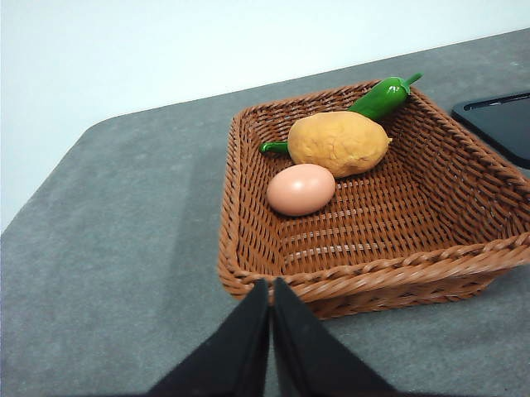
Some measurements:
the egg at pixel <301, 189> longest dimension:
6cm
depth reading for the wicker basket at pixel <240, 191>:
29cm
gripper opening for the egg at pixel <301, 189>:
4cm
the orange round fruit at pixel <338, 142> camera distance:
33cm
